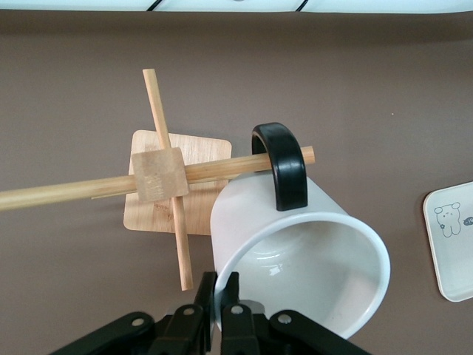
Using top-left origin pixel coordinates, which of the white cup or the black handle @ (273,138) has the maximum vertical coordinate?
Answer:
the white cup
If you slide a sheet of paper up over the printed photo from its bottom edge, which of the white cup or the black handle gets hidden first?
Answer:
the white cup
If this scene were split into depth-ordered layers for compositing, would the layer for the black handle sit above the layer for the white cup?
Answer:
yes
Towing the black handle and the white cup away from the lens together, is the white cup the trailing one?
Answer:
no
